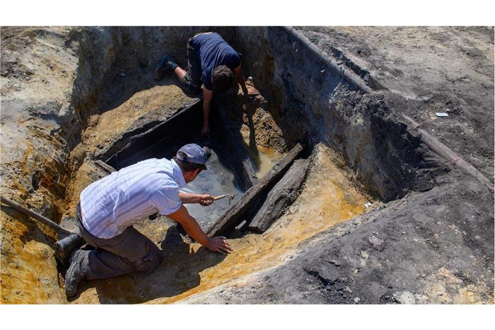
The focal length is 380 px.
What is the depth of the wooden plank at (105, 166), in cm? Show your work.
Endpoints: (96, 160), (113, 172)
Actual size: about 31.0 cm
Size in pixels = sqrt((113 - 96)^2 + (172 - 160)^2) = 21 px
Distance from the camera = focal length * actual size / size in pixels = 380 * 31.0 / 21 = 561.0 cm
